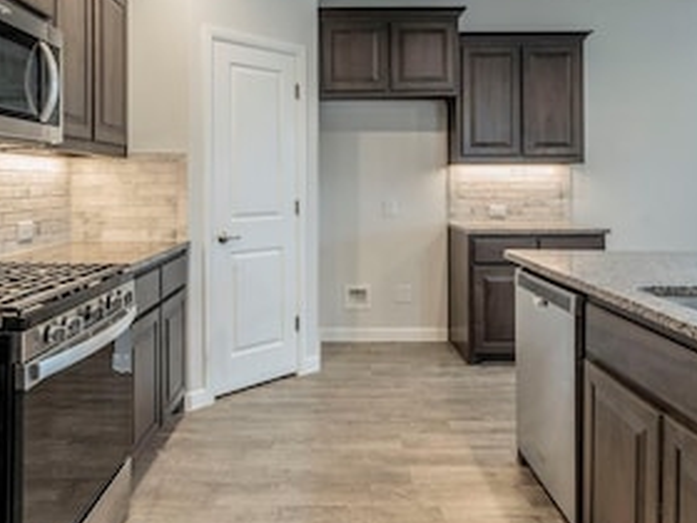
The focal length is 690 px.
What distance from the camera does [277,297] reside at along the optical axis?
427cm

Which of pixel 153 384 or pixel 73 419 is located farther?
pixel 153 384

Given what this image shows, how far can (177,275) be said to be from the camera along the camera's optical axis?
3414mm

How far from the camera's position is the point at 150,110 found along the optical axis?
370 cm

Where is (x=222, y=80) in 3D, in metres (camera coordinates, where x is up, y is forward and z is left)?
(1.03, 3.86, 0.72)

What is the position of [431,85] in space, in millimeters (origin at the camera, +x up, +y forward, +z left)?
(1254, 4886, -582)

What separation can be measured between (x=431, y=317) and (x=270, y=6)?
2.64m

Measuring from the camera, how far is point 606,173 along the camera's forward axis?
5.49 metres

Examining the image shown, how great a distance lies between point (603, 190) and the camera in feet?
18.0

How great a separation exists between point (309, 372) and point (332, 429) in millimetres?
998

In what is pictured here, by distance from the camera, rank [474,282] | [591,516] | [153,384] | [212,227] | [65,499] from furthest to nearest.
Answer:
[474,282] > [212,227] > [153,384] > [591,516] > [65,499]

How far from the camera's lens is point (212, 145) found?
381cm

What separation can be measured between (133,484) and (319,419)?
109cm

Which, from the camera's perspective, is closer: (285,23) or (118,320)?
(118,320)

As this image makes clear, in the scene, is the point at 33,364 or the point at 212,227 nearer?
the point at 33,364

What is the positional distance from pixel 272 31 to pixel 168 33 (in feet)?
2.31

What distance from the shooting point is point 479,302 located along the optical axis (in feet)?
15.6

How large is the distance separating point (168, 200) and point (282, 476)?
165 centimetres

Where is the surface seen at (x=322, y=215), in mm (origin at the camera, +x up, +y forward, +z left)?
(364, 5312, 212)

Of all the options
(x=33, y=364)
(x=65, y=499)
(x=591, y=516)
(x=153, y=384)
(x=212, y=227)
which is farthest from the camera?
(x=212, y=227)

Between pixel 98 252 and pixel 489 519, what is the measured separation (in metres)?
1.93

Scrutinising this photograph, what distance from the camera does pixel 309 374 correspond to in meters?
4.46

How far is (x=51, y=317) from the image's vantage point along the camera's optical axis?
1.72 metres
